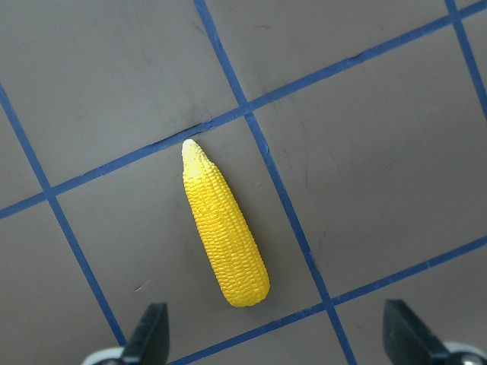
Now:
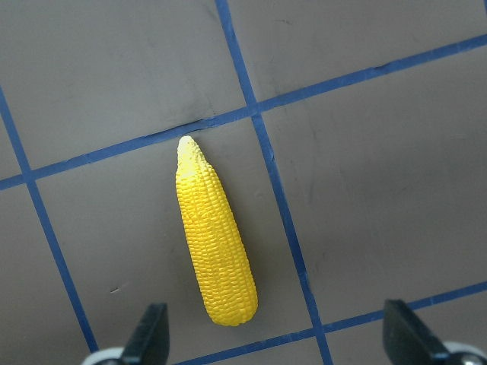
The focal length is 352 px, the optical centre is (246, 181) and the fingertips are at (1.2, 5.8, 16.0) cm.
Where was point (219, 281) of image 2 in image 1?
[232, 266]
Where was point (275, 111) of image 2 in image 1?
[265, 108]
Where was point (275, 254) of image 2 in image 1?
[280, 237]
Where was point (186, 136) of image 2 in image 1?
[188, 139]
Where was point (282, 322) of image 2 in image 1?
[294, 300]
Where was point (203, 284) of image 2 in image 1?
[218, 270]
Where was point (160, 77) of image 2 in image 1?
[159, 90]
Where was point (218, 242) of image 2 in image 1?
[228, 230]
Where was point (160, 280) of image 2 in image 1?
[179, 273]
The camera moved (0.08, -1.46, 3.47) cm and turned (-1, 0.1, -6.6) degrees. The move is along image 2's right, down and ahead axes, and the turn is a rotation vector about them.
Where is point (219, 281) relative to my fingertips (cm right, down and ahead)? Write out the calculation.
In image 1: (232, 266)
Lens distortion: small
With the camera's turn undone = (232, 266) rotated by (1, -0.1, 6.6) degrees = (222, 257)
Parallax in y = 257 - 281 = -24 px
Pixels from centre = 257 - 181 = 76 px
Depth = (focal length * move down - pixels from centre * move ahead) / parallax = (352 * (-1.46) - 76 * 3.47) / (-24) = (-513.92 - 263.72) / (-24) = -777.64 / (-24) = 32.4 cm
Right of the camera = (x - centre x) * depth / focal length = (219 - 246) * 32.4 / 352 = -2.5 cm
Down from the camera = (y - centre y) * depth / focal length = (281 - 181) * 32.4 / 352 = 9.2 cm
From the fingertips = (right, down, depth) - fingertips = (-2.5, 9.2, 32.4) - (1.2, 5.8, 16.0) = (-3.7, 3.4, 16.4) cm
Would the fingertips close on that exact spot? no
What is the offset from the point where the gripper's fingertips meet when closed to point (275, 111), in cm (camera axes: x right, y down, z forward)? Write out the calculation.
In image 1: (265, 108)
Lens distortion: small
With the camera's turn undone = (265, 108) rotated by (1, -0.1, 6.6) degrees = (273, 104)
Parallax in y = 104 - 111 = -7 px, too small to triangulate
Depth by eye ≈ 34.2 cm
Right of the camera ≈ 2.7 cm
Down from the camera ≈ -6.9 cm
From the fingertips = (right, down, depth) - fingertips = (2.7, -6.9, 34.2) - (1.2, 5.8, 16.0) = (1.5, -12.7, 18.2) cm
Would the fingertips close on that exact spot? no
